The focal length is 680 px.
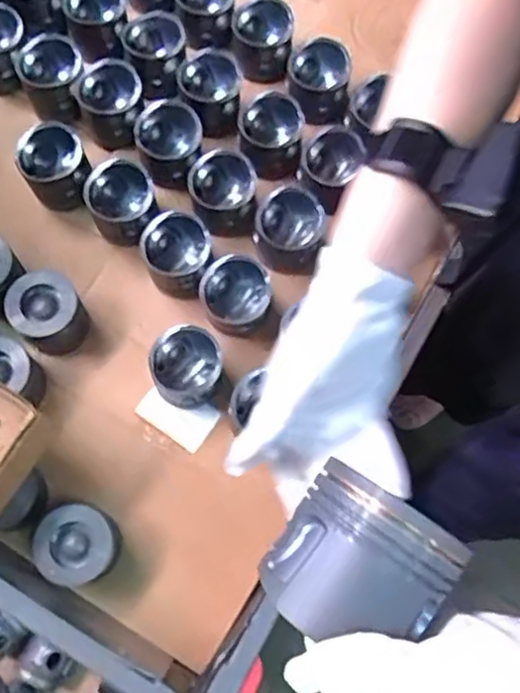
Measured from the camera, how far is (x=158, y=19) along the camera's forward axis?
92.5cm

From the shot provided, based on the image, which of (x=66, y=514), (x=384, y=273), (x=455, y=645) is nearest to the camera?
(x=455, y=645)

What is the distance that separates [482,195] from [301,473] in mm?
193

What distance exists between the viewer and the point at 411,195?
1.304 feet

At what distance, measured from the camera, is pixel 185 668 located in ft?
2.446

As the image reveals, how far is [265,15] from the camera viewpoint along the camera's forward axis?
954 millimetres

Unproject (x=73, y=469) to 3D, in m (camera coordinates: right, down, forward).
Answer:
(-0.222, 0.147, 0.808)

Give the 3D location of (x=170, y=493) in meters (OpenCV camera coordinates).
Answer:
(-0.107, 0.176, 0.813)

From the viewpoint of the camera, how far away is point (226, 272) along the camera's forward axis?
32.60 inches

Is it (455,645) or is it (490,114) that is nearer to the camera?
(455,645)

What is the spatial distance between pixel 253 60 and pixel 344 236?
0.632m

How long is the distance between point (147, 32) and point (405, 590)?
833mm

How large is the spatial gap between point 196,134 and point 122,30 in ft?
0.641

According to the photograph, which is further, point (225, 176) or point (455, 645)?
point (225, 176)

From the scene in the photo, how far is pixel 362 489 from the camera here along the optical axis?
0.339 m

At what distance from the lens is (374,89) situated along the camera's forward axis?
35.75 inches

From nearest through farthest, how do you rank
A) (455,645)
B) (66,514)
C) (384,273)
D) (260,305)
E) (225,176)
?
(455,645) → (384,273) → (66,514) → (260,305) → (225,176)

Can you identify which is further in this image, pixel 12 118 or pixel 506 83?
pixel 12 118

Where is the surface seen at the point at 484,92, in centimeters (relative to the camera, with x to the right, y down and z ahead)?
(13.7, -15.4, 42.4)

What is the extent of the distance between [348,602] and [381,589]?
1.7cm

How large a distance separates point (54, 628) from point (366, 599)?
16.49 inches

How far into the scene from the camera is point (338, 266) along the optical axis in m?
0.406

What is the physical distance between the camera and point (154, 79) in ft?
3.099
